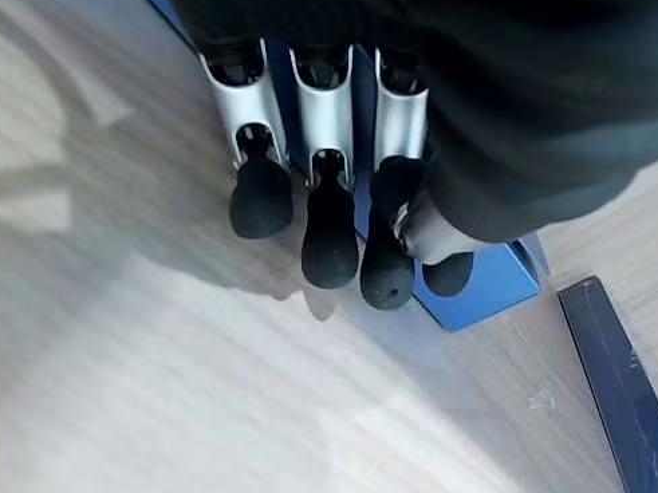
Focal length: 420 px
[INFO] the spot at (441, 257) depth: 10.3 cm
[INFO] nearer of the spot at (205, 213) and the spot at (422, 208): The spot at (422, 208)
[INFO] range to the spot at (417, 86): 10.7 cm
